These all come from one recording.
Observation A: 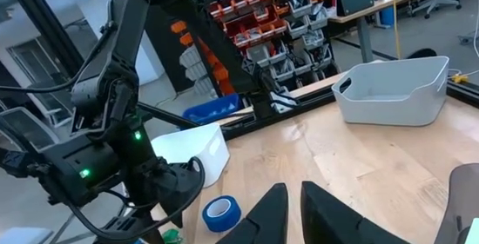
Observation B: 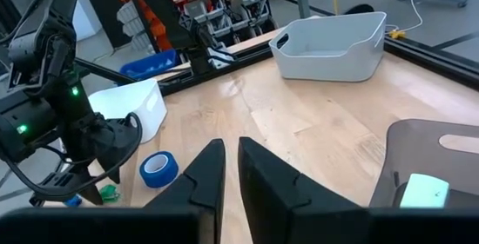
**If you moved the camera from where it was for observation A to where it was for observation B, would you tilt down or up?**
down

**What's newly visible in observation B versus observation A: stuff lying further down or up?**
down

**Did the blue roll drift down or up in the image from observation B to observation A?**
down

